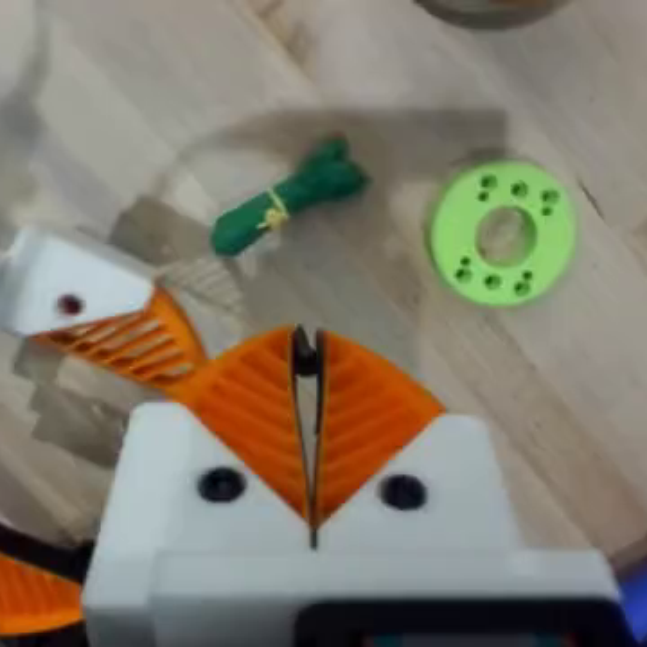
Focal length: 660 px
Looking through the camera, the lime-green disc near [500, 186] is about 39 centimeters away.
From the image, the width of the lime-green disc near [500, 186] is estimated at 9 centimeters.
